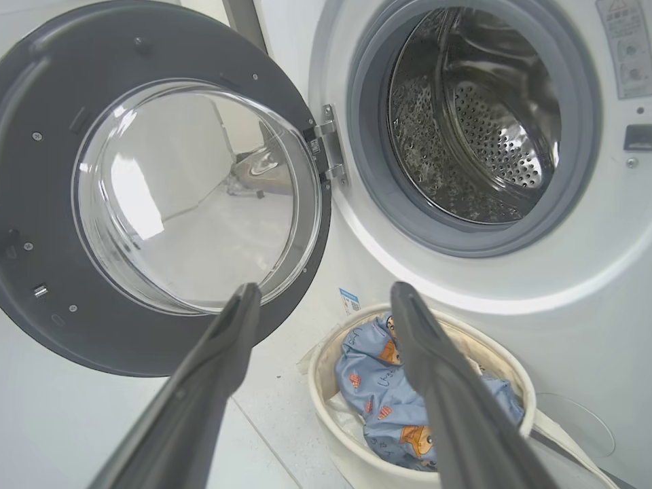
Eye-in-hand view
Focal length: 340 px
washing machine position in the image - x=642, y=272
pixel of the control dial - Not in the image.
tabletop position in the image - Can't see any tabletop.
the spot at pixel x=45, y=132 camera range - 29.0 cm.
